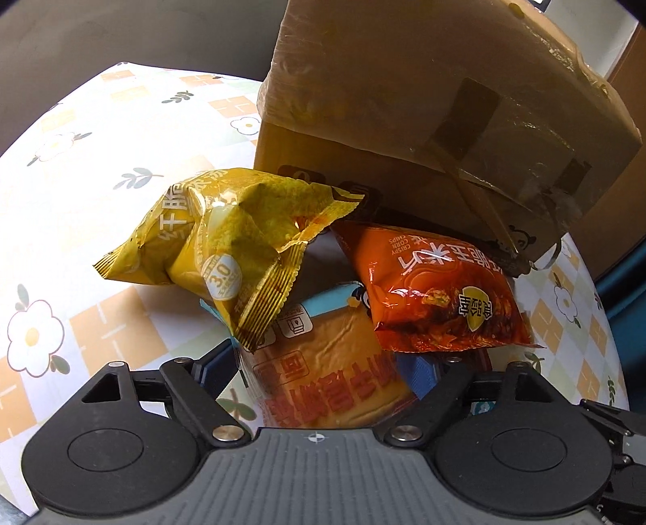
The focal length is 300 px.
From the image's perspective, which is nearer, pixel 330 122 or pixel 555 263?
pixel 330 122

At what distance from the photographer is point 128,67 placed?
0.356 metres

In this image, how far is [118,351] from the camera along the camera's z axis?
0.508 feet

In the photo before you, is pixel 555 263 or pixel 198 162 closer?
pixel 198 162

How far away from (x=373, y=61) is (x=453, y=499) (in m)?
0.183

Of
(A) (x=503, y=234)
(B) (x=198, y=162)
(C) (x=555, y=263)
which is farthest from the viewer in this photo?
(C) (x=555, y=263)

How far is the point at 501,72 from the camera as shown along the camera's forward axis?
121 mm

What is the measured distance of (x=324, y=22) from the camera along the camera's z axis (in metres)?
0.117

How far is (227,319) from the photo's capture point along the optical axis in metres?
0.121

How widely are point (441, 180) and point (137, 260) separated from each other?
207 mm

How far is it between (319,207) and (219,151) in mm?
160

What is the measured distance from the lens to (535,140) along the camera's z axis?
0.500ft

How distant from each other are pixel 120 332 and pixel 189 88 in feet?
1.154

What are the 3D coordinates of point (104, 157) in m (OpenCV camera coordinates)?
(-0.215, -0.117, 0.232)

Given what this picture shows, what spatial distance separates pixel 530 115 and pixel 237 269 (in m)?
0.198

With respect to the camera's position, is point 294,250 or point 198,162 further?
point 198,162

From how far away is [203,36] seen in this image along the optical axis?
2.687 ft

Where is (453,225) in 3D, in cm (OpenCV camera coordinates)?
(11.3, -4.0, 23.4)

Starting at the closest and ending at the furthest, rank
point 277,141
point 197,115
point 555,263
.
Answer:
point 277,141, point 197,115, point 555,263

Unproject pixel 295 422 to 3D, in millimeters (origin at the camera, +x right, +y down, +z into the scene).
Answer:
(-11, 68, 128)

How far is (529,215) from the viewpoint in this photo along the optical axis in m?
0.210

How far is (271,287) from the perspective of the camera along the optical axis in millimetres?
141

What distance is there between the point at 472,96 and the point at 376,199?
106 millimetres
